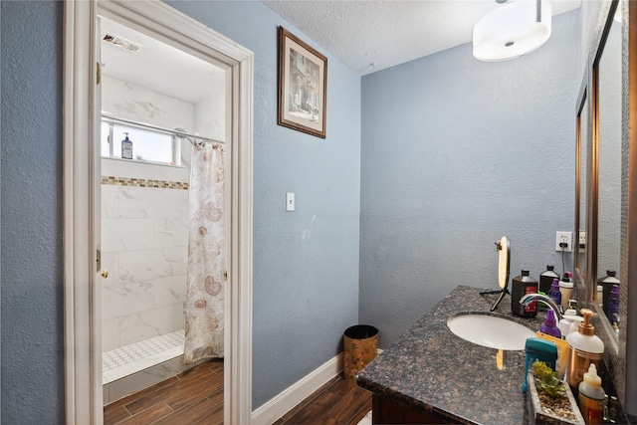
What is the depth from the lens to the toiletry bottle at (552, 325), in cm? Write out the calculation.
Opposite edges: (551, 309), (551, 336)
Actual span across the view ≈ 7.6 cm
Span in pixels = 336 - 309 = 27 px
Focal length ≈ 290 px
Distance = focal length × actual span / span in pixels = 290 × 7.6 / 27 = 81.6 cm
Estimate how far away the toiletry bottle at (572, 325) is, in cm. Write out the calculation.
Opposite edges: (576, 311), (561, 334)
Actual span across the view ≈ 8.2 cm
Span in pixels = √((576 - 561)² + (334 - 311)²) = 27 px
Distance = focal length × actual span / span in pixels = 290 × 8.2 / 27 = 88.1 cm
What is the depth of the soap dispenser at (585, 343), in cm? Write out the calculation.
Opposite edges: (581, 308), (581, 381)
Actual span across the view ≈ 15.9 cm
Span in pixels = 381 - 308 = 73 px
Distance = focal length × actual span / span in pixels = 290 × 15.9 / 73 = 63.2 cm
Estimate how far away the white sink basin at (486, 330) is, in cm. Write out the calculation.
Opposite edges: (447, 320), (525, 340)
Actual span across the view ≈ 36.0 cm
Span in pixels = √((525 - 447)² + (340 - 320)²) = 81 px
Distance = focal length × actual span / span in pixels = 290 × 36.0 / 81 = 128.9 cm
